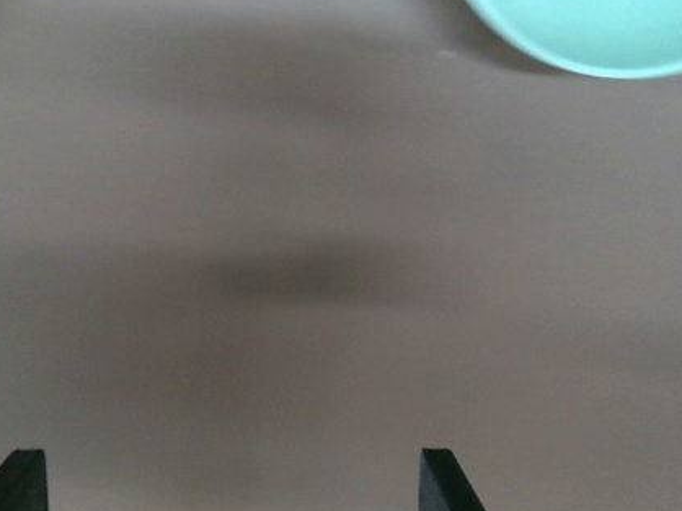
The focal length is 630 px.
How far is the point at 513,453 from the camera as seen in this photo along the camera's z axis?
0.341 metres

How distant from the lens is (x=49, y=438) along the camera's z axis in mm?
330

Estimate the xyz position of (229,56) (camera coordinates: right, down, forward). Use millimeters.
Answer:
(-47, -84, 259)

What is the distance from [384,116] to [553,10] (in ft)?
0.249

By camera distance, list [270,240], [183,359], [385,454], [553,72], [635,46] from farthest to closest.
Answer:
[385,454] → [183,359] → [270,240] → [553,72] → [635,46]

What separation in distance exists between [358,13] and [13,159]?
0.544ft

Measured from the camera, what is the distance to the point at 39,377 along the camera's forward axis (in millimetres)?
315

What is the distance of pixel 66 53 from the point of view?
10.05 inches

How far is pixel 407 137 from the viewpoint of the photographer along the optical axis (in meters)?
0.275

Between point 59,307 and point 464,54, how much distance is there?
8.71 inches

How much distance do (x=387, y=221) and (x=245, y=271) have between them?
0.070 metres

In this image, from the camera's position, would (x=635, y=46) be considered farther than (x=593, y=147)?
No

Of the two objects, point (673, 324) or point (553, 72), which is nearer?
point (553, 72)

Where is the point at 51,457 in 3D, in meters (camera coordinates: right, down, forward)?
(-0.158, 0.111, 0.335)

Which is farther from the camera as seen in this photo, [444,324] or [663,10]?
[444,324]

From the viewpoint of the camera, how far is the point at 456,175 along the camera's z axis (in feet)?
0.928

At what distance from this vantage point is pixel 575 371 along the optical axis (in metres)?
0.323

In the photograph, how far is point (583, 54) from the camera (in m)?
0.220

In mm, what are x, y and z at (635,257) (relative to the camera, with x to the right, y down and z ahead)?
(132, 0, 301)

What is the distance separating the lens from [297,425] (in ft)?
1.082

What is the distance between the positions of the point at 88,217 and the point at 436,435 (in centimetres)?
20.5

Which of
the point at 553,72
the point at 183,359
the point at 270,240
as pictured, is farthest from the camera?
the point at 183,359

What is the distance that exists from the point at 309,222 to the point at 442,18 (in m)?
0.103
